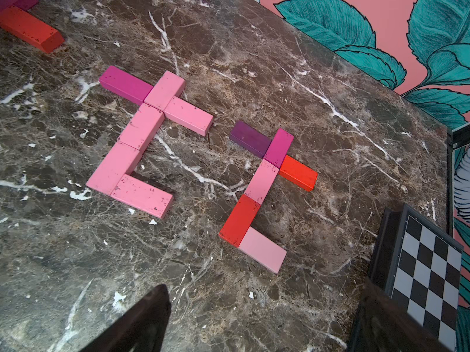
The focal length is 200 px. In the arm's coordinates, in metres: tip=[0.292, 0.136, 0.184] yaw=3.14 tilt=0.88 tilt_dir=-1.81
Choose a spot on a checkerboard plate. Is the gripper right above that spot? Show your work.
Checkerboard plate: pixel (426, 274)
Going straight down, the gripper lands at: (228, 276)
Offset right in the picture ≈ 0.291 m
Offset up in the picture ≈ 0.002 m
Picture right, in the arm's axes = (cos(yaw), sin(yaw)) = (cos(3.14), sin(3.14)) = (-1.000, 0.002)
Picture up, in the arm's axes = (-sin(yaw), cos(yaw)) = (-0.002, -1.000)
Move = offset right * picture right + offset up * picture up = 0.291 * (-1.000, 0.002) + 0.002 * (-0.002, -1.000) = (-0.291, -0.001) m
New position = tip + move = (0.292, 0.136) + (-0.291, -0.001) = (0.001, 0.135) m
Length of the move = sqrt((-0.291)^2 + (-0.001)^2) = 0.291 m
Lined up (within 0.02 m)? 0.291 >= 0.02, so no
